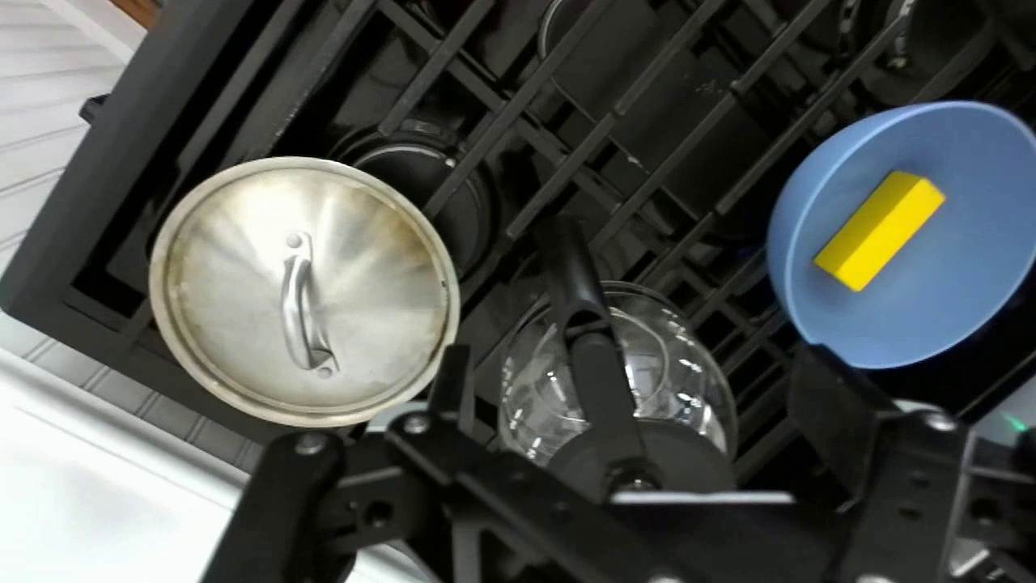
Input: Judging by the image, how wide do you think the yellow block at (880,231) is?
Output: A grasp on the yellow block at (880,231) requires a jaw opening of about 3.8 cm.
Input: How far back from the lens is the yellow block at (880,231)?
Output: The distance from the camera to the yellow block at (880,231) is 39.6 cm.
